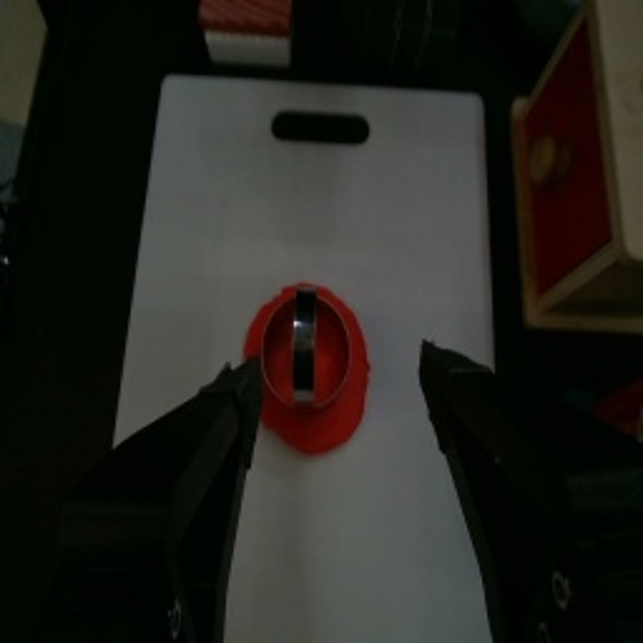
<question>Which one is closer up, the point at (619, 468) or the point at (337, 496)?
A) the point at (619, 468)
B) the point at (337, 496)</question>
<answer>A) the point at (619, 468)</answer>
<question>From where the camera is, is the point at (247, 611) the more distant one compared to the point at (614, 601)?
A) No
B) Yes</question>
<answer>B) Yes</answer>
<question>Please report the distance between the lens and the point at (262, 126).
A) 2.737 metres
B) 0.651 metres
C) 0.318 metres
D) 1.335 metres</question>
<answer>C) 0.318 metres</answer>
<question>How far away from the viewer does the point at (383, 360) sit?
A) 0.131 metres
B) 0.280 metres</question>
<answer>B) 0.280 metres</answer>
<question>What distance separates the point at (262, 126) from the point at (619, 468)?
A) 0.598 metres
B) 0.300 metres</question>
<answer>B) 0.300 metres</answer>
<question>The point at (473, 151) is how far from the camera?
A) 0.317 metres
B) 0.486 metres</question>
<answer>A) 0.317 metres</answer>
